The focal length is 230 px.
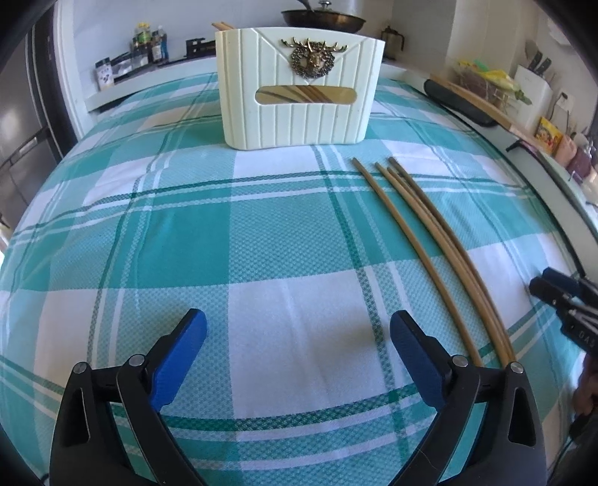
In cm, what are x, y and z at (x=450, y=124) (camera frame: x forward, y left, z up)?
(34.5, -31.3, 25.0)

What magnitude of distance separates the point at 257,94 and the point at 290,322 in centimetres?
18.3

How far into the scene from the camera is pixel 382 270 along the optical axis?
0.448 feet

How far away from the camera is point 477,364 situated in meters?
0.10

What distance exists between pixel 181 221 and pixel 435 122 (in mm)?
452

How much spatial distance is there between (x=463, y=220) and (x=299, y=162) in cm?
16.3

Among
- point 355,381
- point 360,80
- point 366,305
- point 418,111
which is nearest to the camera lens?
point 355,381

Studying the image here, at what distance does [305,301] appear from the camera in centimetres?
12.4

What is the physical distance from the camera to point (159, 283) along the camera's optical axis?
12.3 cm

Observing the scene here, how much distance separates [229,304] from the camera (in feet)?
0.39

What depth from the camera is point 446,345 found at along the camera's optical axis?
107 mm

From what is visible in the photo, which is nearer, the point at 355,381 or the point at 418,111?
the point at 355,381

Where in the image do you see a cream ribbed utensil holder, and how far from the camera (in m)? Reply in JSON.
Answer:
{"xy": [299, 90], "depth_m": 0.172}

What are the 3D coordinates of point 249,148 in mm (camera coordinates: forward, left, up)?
(211, 46, 98)

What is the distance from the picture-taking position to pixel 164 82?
1.448ft

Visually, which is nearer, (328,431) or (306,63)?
(328,431)

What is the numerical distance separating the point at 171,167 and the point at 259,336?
0.600ft

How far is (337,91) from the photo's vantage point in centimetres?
17.8
